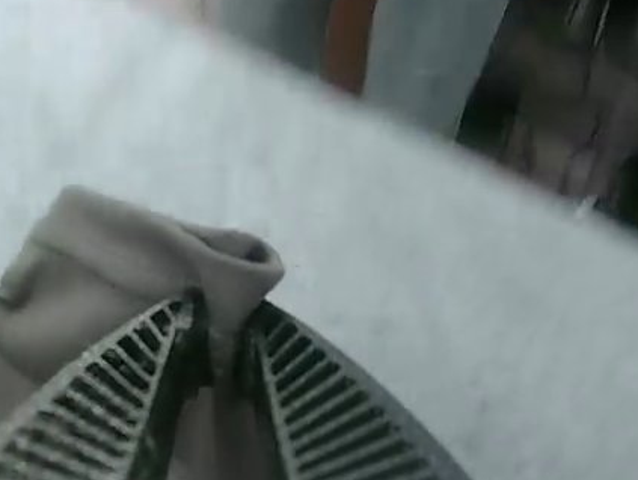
<question>Check which of the surface at (121, 67) and the surface at (373, 436) is farther from the camera.</question>
<answer>The surface at (121, 67).</answer>
<question>Range to the surface at (97, 455)?</question>
<answer>0.088 metres.</answer>
<question>Say the depth of the surface at (371, 228).</question>
<answer>0.412 metres.</answer>
<question>The surface at (121, 67) to the surface at (371, 228), how far?</question>
<answer>0.203 metres.</answer>
